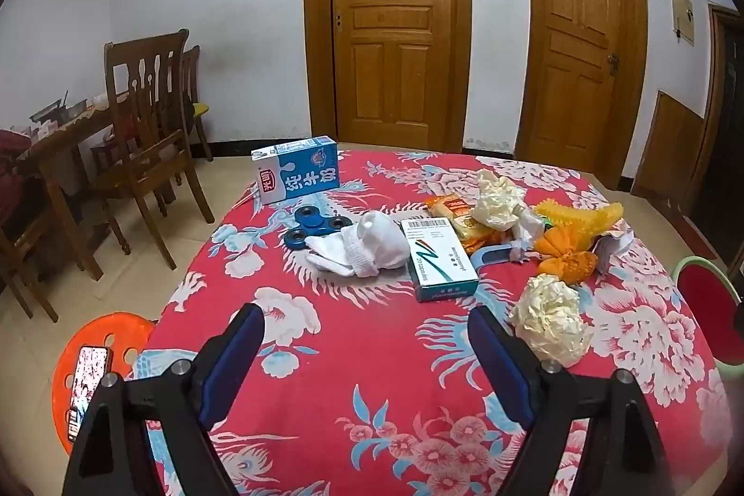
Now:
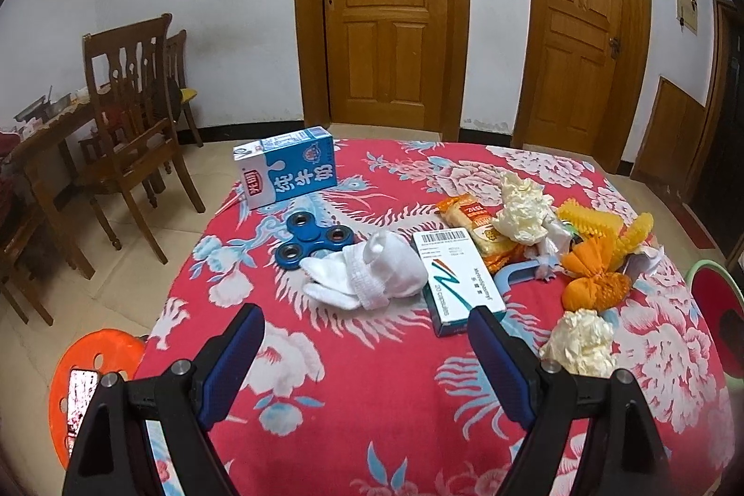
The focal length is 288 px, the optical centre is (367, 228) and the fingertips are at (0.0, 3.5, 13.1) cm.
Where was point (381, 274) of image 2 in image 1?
[371, 245]
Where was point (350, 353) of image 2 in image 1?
[343, 313]
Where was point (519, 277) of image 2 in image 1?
[494, 258]
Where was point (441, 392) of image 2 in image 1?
[420, 346]
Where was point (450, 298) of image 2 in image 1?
[429, 268]
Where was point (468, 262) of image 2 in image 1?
[447, 242]
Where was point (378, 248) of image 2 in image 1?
[368, 224]
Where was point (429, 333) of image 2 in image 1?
[412, 299]
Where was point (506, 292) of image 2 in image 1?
[479, 267]
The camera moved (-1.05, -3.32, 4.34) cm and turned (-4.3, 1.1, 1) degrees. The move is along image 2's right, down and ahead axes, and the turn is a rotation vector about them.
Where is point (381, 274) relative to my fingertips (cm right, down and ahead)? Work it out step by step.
Match in image 1: (371, 245)
Lens distortion: small
Corrected for the turn = (371, 245) rotated by (4.3, -1.1, -1) degrees = (366, 223)
Shift in y = 223 - 274 = -51 px
Pixels from centre = 223 - 228 = -5 px
Depth = (focal length × move down - pixels from centre × move ahead) / shift = (288 × (-3.32) - (-5) × 4.34) / (-51) = (-956.16 - (-21.7)) / (-51) = -934.46 / (-51) = 18.3 cm
Right of the camera = (x - centre x) × depth / focal length = (381 - 367) × 18.3 / 288 = 0.9 cm
Down from the camera = (y - centre y) × depth / focal length = (274 - 228) × 18.3 / 288 = 2.9 cm
Offset = (right, down, depth) - fingertips = (0.9, 2.9, 18.3) - (0.0, 3.5, 13.1) = (0.9, -0.6, 5.2) cm
Is that point where the fingertips would close? no
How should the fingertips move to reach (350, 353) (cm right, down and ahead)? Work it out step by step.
Match in image 1: (343, 313)
Lens distortion: too large to triangulate
Depth ≈ 17.8 cm
Right of the camera ≈ -1.1 cm
Down from the camera ≈ 8.3 cm
Offset = (right, down, depth) - fingertips = (-1.1, 8.3, 17.8) - (0.0, 3.5, 13.1) = (-1.1, 4.8, 4.7) cm
Is that point where the fingertips would close? no
